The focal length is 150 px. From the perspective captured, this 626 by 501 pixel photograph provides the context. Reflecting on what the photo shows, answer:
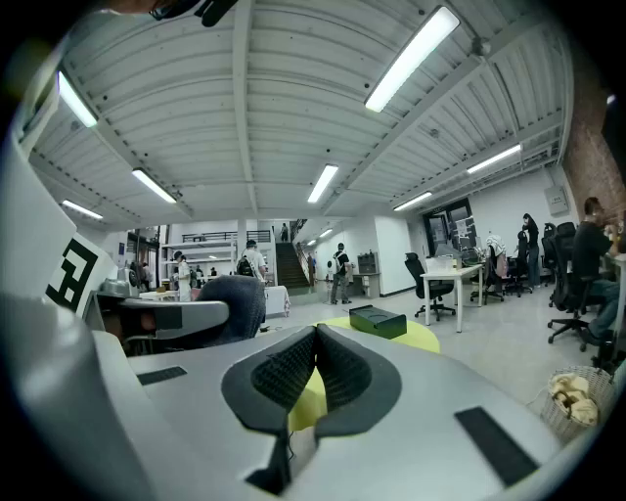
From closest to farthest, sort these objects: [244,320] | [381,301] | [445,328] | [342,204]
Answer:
[244,320], [445,328], [381,301], [342,204]

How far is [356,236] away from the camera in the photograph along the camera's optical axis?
508.6 cm

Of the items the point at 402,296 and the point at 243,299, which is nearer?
the point at 243,299

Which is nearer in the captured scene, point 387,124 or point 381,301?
point 387,124

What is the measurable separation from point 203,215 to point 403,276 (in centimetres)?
630.8

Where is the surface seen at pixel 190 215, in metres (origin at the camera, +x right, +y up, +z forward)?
(-3.551, 1.080, 3.343)

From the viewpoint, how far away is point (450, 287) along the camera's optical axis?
74.91 inches

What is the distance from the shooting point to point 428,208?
4330mm

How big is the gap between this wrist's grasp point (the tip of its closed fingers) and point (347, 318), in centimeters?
78.6

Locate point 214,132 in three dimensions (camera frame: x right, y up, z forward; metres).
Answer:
(-1.402, 1.672, 1.448)

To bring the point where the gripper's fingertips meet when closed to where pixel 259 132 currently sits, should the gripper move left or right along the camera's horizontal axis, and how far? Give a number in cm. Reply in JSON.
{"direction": "left", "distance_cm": 79.7}

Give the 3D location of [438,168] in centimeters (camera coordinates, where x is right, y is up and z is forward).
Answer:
(280.4, 196.9, 255.1)

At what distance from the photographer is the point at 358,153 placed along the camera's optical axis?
226.8 centimetres

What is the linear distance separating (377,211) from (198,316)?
4857 millimetres

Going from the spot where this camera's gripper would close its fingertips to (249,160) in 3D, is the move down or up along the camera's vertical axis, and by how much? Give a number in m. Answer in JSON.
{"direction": "up", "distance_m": 1.525}

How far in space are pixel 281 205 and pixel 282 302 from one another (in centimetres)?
270.3

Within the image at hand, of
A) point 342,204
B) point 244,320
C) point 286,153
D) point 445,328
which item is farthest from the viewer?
point 342,204

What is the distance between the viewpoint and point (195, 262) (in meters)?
3.291

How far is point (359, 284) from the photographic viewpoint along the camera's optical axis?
4717 mm

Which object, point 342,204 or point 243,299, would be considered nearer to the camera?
point 243,299

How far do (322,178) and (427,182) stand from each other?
9.599 feet

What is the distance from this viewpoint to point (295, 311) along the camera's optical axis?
3641 mm

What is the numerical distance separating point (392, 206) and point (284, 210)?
136.20 inches

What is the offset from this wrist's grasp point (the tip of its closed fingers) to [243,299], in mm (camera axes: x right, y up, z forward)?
(-75, 2, 44)

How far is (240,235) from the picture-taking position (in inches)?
153.96

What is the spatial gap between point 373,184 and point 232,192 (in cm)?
341.4

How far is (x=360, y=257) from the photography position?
484.3 centimetres
